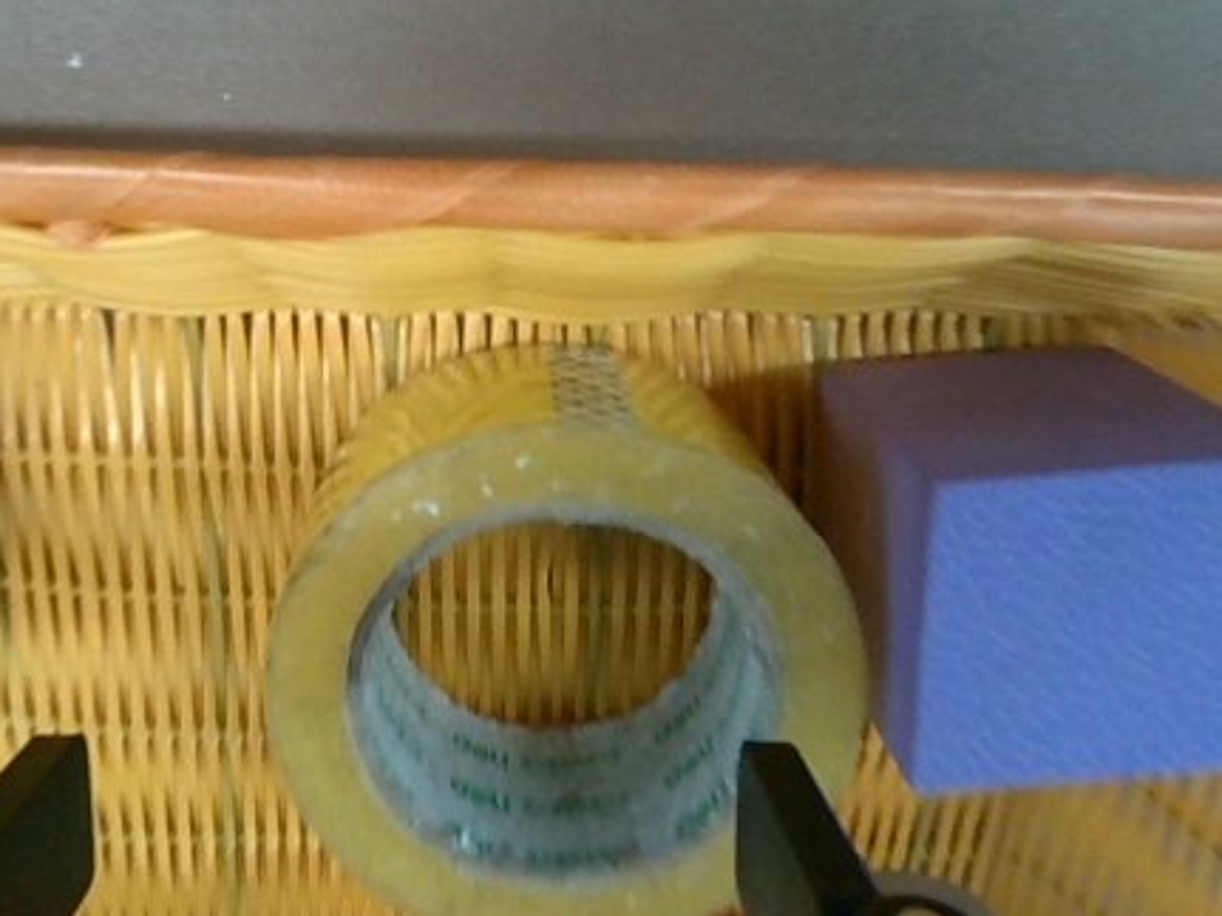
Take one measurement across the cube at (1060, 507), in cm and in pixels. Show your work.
Real size ≈ 8.1 cm
Opposite edges: (1048, 350), (1081, 782)
Apparent size = √((1081 − 1048)² + (782 − 350)²) = 433 px
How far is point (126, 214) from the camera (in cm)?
16.4
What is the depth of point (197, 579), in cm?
24.5
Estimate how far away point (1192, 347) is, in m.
0.21
